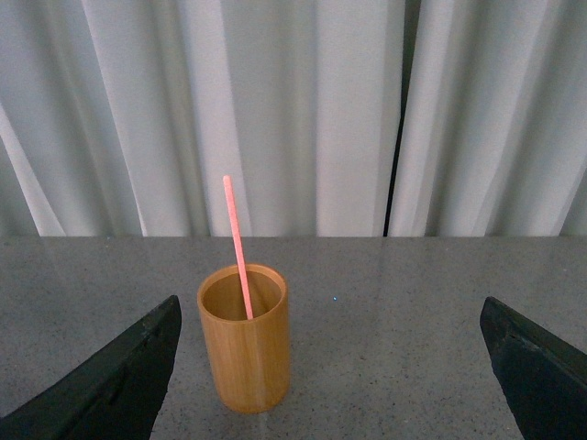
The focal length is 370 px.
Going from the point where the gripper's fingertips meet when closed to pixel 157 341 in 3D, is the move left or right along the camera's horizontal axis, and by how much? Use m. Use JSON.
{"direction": "left", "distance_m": 0.040}

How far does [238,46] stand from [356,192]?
0.283 metres

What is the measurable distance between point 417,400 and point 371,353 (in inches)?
2.79

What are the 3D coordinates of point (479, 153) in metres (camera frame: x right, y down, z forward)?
(0.295, -0.114, 0.579)

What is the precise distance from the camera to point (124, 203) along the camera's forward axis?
26.88 inches

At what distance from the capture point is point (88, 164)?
25.08 inches

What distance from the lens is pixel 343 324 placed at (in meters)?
0.467

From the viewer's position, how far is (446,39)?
0.480 m

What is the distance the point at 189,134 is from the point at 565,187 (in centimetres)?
62.8

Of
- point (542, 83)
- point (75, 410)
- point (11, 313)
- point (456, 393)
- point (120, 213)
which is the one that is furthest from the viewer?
point (120, 213)

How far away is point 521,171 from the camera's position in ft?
2.086

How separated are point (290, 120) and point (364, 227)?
224 mm

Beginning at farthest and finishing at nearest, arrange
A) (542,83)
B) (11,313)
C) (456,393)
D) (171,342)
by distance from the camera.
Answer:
1. (542,83)
2. (11,313)
3. (456,393)
4. (171,342)

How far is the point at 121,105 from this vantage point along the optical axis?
52.7cm

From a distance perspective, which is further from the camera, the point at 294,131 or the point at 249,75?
the point at 294,131

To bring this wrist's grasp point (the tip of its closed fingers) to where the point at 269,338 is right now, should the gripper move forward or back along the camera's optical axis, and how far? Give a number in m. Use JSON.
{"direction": "forward", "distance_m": 0.215}

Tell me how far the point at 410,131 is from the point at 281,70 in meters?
0.216

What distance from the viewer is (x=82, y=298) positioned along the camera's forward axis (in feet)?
1.687

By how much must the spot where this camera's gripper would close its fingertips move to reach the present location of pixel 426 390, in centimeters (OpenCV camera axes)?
(13.2, 15.2, 28.2)

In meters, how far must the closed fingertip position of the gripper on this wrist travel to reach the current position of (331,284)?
0.441

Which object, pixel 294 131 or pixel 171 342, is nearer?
pixel 171 342

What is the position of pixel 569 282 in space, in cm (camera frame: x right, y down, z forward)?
(40.7, 8.6, 53.5)

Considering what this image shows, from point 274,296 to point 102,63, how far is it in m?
0.403

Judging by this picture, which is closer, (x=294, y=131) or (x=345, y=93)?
(x=345, y=93)

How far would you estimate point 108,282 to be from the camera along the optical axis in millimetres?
543

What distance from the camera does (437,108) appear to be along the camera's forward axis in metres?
0.533

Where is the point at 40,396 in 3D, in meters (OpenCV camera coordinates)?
(-0.046, 0.031, 0.065)
